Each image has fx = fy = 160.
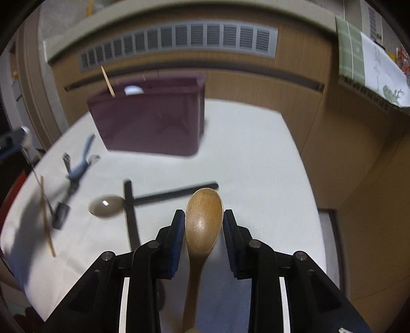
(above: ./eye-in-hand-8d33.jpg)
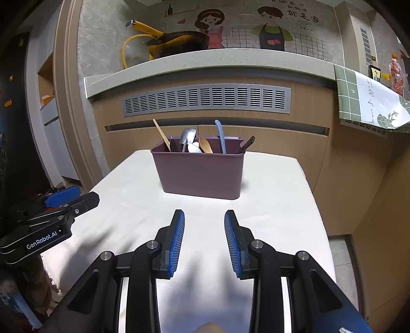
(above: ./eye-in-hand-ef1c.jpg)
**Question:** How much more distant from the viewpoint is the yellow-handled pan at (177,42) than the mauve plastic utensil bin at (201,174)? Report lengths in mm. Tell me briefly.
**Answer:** Approximately 183 millimeters.

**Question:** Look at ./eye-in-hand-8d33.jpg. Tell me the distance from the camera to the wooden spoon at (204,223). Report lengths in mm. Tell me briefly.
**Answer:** Around 109 millimeters.

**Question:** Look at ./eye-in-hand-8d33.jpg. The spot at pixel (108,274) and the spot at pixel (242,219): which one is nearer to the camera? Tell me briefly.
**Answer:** The spot at pixel (108,274).

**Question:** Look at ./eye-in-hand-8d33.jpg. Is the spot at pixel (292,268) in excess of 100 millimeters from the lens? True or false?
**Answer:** false

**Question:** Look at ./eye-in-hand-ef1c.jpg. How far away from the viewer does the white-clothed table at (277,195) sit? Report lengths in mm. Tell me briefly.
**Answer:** Maybe 317 millimeters.

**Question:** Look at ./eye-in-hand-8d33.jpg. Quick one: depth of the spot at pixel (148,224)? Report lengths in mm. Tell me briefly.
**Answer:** 164 millimeters.

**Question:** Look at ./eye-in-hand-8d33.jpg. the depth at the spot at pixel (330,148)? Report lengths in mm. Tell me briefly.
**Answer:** Somewhere near 393 millimeters.

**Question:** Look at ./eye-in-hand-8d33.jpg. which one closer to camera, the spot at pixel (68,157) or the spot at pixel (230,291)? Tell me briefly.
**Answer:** Closer: the spot at pixel (230,291)

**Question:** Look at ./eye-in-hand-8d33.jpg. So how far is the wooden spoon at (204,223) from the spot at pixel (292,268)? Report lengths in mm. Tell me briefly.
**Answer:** My estimate is 67 millimeters.

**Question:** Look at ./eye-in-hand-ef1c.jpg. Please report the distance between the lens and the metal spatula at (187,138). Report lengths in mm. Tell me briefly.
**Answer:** 328 millimeters, roughly.

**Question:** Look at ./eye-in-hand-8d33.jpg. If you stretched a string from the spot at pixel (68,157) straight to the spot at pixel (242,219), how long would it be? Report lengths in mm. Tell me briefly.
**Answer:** approx 355 millimeters

